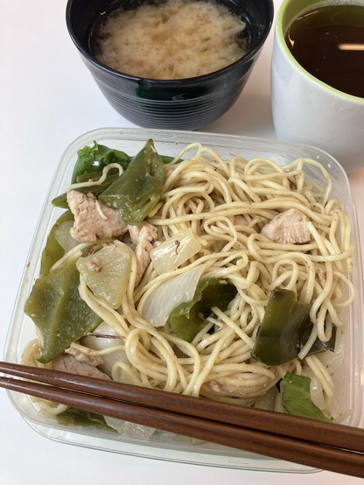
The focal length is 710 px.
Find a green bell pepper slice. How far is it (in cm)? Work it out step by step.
Position in the image: (59, 310)
Endpoints: (57, 356), (66, 259)
Size in pixels = sqrt((66 - 57)^2 + (356 - 259)^2) = 97 px
Physical size ≈ 4.5 cm
Distance from the camera = focal length * physical size / size in pixels = 710 * 4.5 / 97 = 32.9 cm
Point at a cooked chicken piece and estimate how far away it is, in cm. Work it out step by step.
Position in the image: (143, 245)
Endpoints: (137, 284), (144, 222)
Size in pixels = sqrt((144 - 137)^2 + (284 - 222)^2) = 62 px
Physical size ≈ 2.9 cm
Distance from the camera = focal length * physical size / size in pixels = 710 * 2.9 / 62 = 33.2 cm
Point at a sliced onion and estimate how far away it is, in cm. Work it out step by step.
Position in the image: (171, 296)
Endpoints: (145, 319), (204, 266)
Size in pixels = sqrt((204 - 145)^2 + (319 - 266)^2) = 79 px
Physical size ≈ 3.6 cm
Distance from the camera = focal length * physical size / size in pixels = 710 * 3.6 / 79 = 32.4 cm
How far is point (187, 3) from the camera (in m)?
0.411
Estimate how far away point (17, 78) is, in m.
0.447
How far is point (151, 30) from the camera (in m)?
0.397
